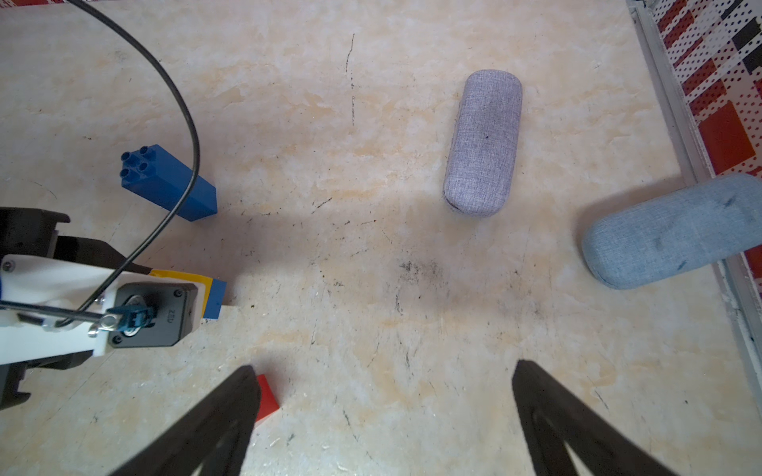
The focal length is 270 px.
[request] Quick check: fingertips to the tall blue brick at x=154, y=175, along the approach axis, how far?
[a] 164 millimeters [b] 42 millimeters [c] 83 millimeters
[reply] a
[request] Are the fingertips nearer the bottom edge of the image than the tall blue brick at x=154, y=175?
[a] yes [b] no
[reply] a
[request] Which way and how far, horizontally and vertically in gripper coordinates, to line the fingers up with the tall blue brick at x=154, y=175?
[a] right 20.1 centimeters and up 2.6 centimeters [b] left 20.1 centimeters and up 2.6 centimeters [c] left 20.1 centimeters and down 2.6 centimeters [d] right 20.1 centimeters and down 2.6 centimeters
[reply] b
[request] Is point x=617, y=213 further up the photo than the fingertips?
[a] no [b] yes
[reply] b
